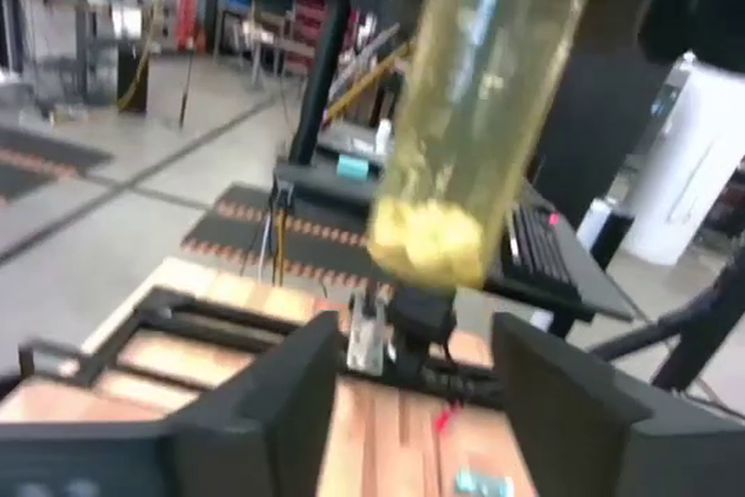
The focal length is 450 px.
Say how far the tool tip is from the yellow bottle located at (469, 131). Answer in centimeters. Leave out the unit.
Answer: 5.2
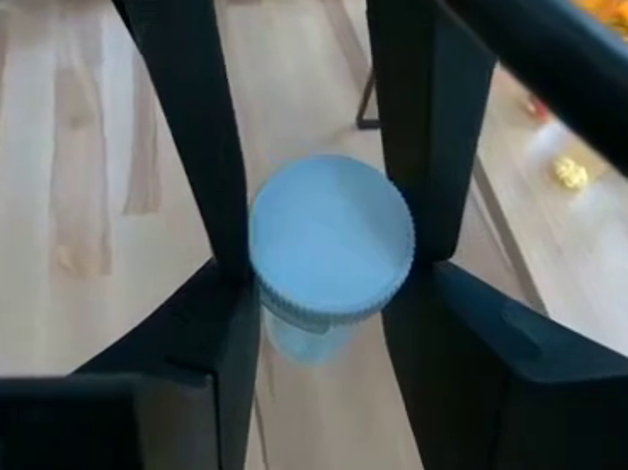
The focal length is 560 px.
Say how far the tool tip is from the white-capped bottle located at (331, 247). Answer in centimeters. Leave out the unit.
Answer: 2.6
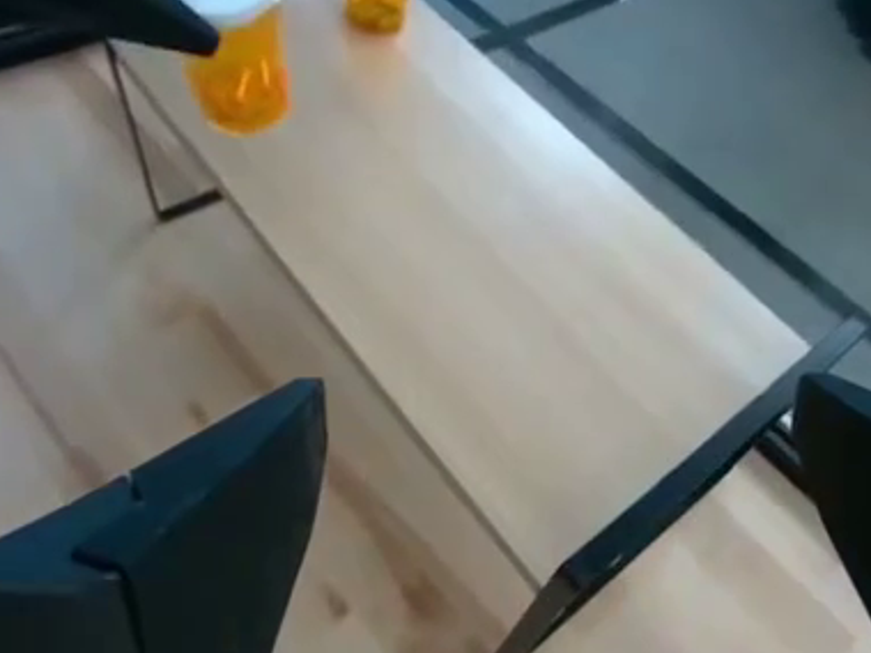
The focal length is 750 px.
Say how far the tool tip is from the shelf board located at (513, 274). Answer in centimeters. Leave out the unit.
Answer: 27.4
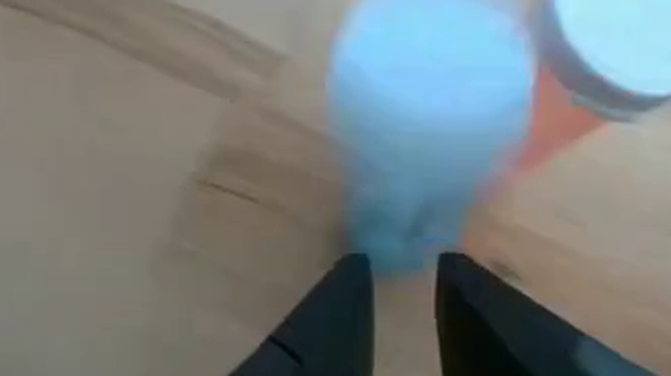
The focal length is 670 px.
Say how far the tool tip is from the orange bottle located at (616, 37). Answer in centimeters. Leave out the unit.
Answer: 4.8
